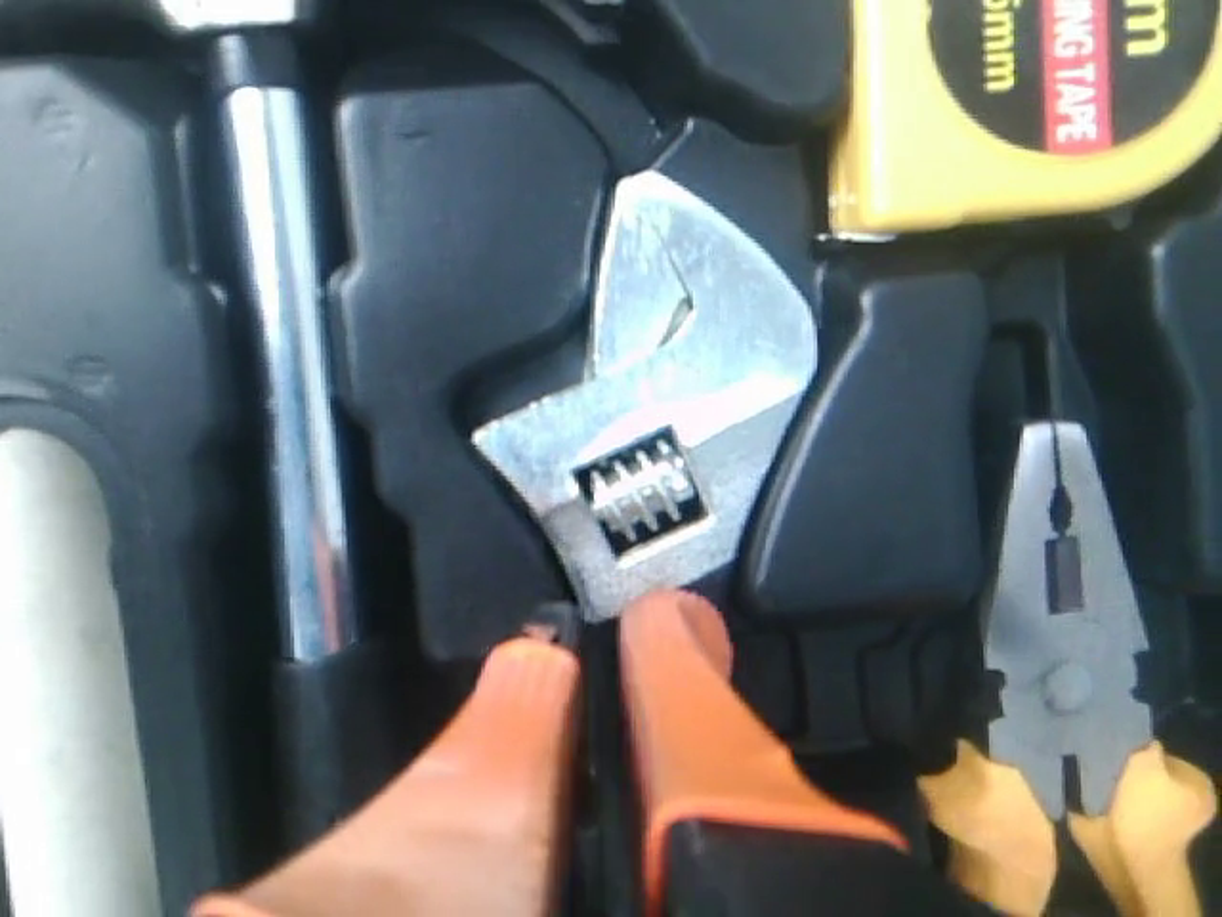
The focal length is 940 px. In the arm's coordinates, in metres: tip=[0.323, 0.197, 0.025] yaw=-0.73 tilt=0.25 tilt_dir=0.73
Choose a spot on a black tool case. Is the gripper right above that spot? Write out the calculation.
Black tool case: at (482, 125)
Spot straight below the gripper: (599, 627)
Offset right in the picture ≈ -0.017 m
Offset up in the picture ≈ 0.069 m
Picture right, in the arm's axes = (cos(yaw), sin(yaw)) = (cos(-0.73), sin(-0.73)) = (0.745, -0.667)
Picture up, in the arm's axes = (-sin(yaw), cos(yaw)) = (0.667, 0.745)
Move = offset right × picture right + offset up × picture up = -0.017 × (0.745, -0.667) + 0.069 × (0.667, 0.745) = (0.033, 0.063) m
Goal = tip + move = (0.323, 0.197) + (0.033, 0.063) = (0.356, 0.260) m
Length of the move = √(0.033² + 0.063²) = 0.071 m
Lined up (within 0.02 m)? 0.071 ≥ 0.02, so no
